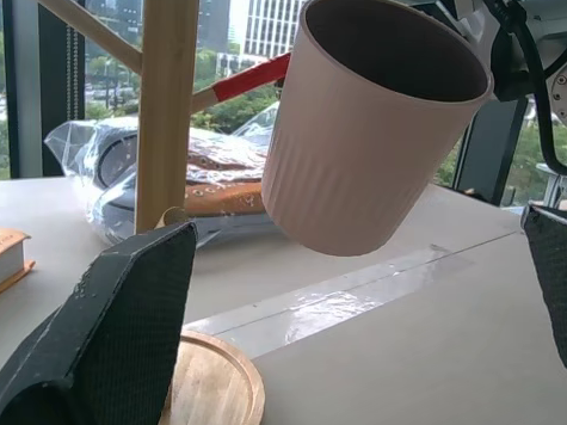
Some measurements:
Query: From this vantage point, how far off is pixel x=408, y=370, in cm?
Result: Pixel x=408, y=370 sits about 32.5 centimetres away.
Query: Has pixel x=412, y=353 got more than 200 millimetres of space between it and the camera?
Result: Yes.
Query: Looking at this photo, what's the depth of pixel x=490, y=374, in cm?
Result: Roughly 32.9 centimetres from the viewpoint.
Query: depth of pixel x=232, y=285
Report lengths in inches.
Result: Roughly 16.7 inches from the viewpoint.
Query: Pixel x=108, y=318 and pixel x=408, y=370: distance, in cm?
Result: I get 30.0 centimetres.
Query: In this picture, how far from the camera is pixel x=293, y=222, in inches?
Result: Close to 8.6 inches.
